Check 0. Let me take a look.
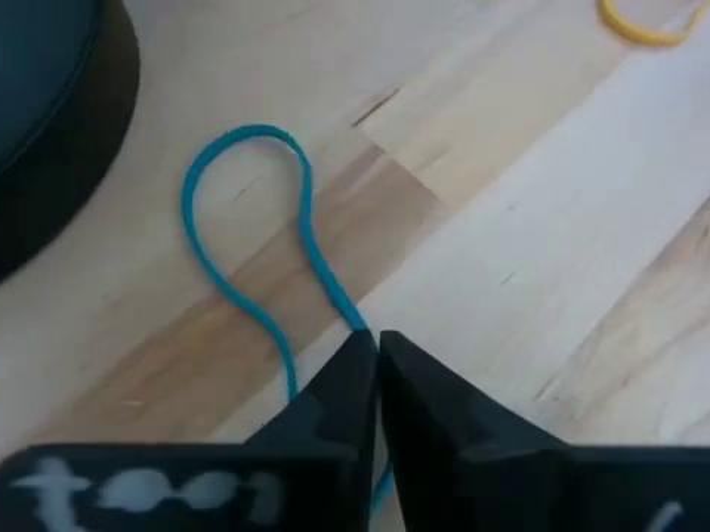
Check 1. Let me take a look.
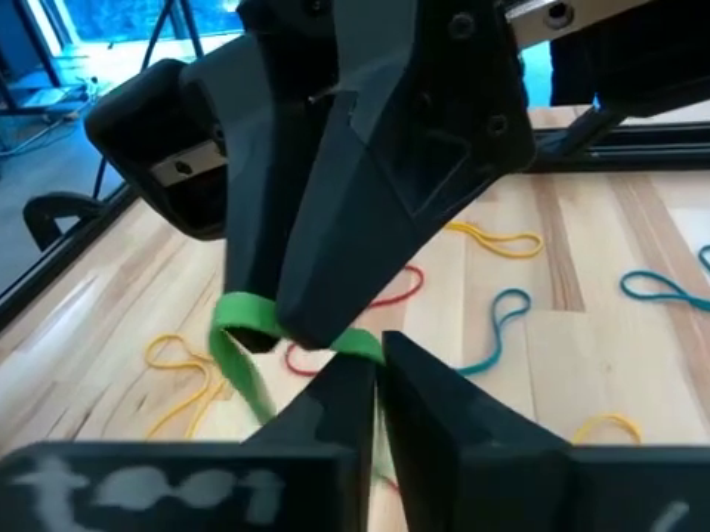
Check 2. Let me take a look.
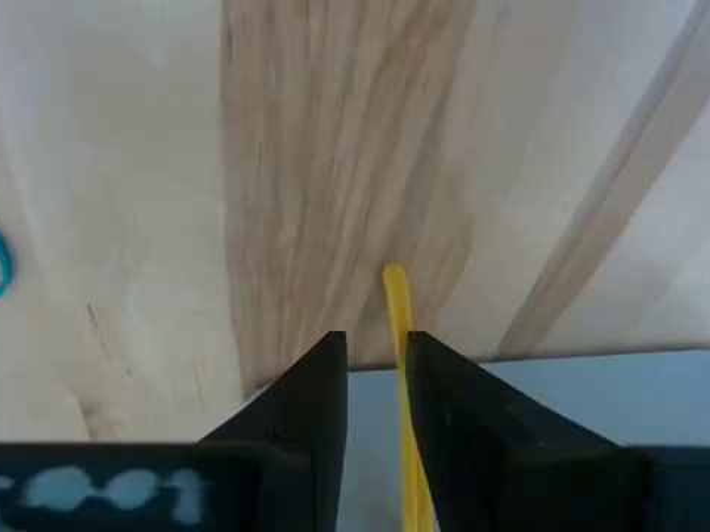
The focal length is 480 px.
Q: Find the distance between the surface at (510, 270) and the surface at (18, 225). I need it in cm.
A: 12.5
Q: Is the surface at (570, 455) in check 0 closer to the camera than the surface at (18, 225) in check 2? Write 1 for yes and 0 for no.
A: 1
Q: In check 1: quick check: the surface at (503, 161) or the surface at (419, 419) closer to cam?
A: surface at (419, 419)
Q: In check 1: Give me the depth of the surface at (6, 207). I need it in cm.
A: 232.8
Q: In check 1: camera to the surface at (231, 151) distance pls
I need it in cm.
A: 10.9
